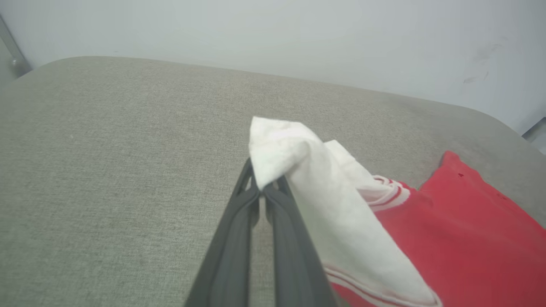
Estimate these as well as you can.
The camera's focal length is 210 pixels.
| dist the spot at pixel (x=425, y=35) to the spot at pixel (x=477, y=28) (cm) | 16 |
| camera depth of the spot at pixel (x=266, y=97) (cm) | 36 |
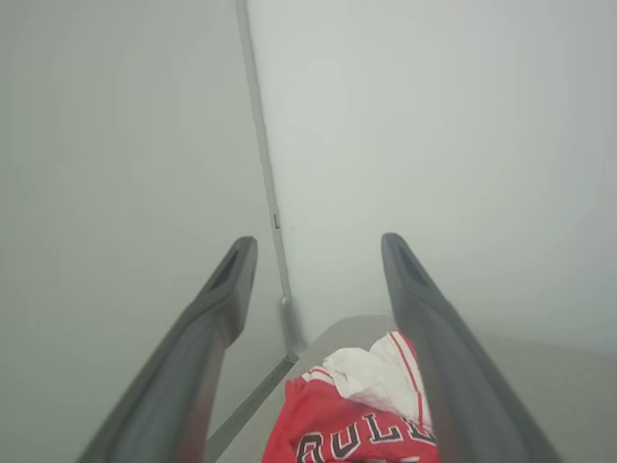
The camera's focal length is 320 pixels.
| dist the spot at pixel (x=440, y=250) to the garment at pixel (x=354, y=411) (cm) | 40 |
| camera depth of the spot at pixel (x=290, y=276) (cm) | 86 |
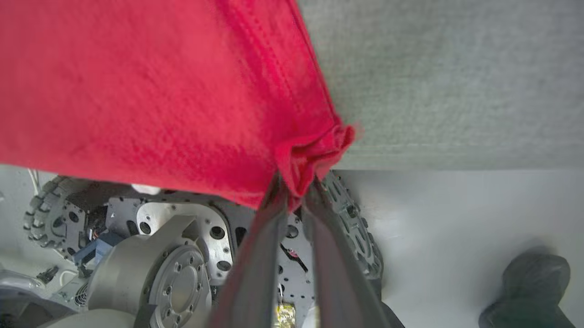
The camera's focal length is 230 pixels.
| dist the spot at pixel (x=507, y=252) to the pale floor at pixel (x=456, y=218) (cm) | 7 |
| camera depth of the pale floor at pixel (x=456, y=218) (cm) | 18 |
